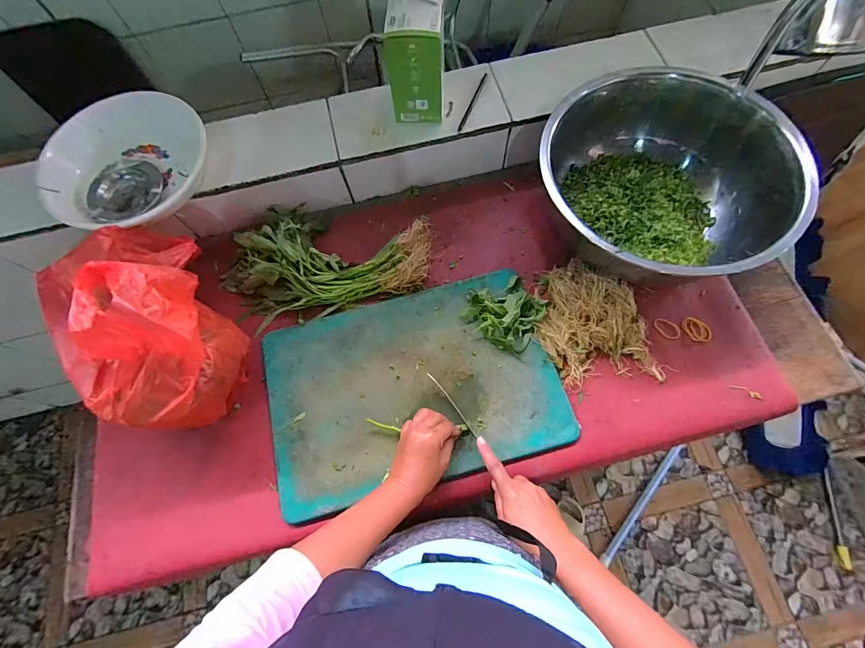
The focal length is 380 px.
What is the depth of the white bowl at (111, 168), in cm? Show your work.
Edge pixels: (37, 161), (205, 160)
Actual size ~ 27.7 cm
Size in the image = sqrt((205 - 37)**2 + (161 - 160)**2) = 168 px
Distance from the camera = focal length * actual size / size in the image = 380 * 27.7 / 168 = 62.7 cm
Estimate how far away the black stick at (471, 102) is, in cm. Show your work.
Edge pixels: (487, 73), (458, 132)
Actual size ~ 11.5 cm
Size in the image = sqrt((487 - 458)**2 + (132 - 73)**2) = 66 px
Distance from the camera = focal length * actual size / size in the image = 380 * 11.5 / 66 = 66.2 cm
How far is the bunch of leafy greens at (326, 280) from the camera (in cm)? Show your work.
Edge pixels: (222, 284), (431, 225)
Actual size ~ 37.5 cm
Size in the image = sqrt((431 - 222)**2 + (284 - 225)**2) = 217 px
Distance from the camera = focal length * actual size / size in the image = 380 * 37.5 / 217 = 65.7 cm
